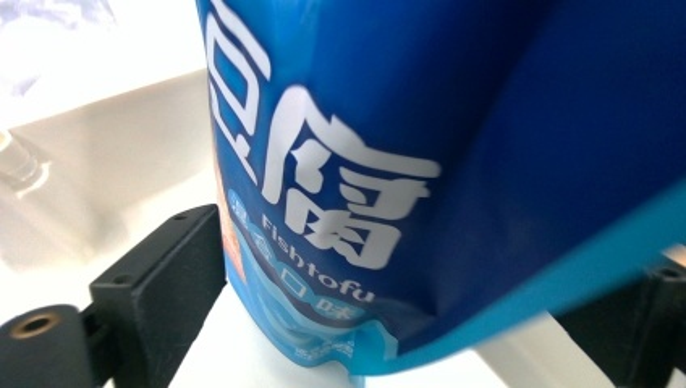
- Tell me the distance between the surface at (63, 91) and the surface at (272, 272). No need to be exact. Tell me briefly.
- It comes to 305 mm.
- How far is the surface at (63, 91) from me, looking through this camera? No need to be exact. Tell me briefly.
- That's 284 mm.
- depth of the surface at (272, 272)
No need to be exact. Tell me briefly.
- Estimated at 87 mm.
